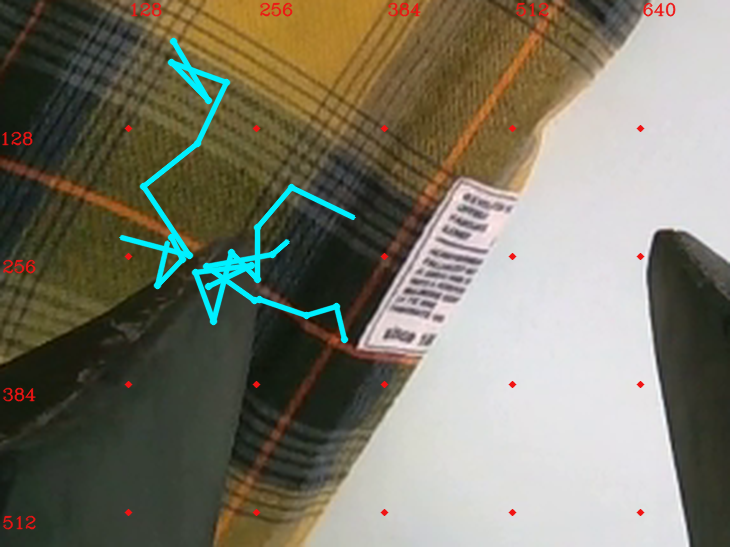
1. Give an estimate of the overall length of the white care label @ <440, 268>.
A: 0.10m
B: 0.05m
B
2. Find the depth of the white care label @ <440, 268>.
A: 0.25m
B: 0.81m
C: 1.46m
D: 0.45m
A
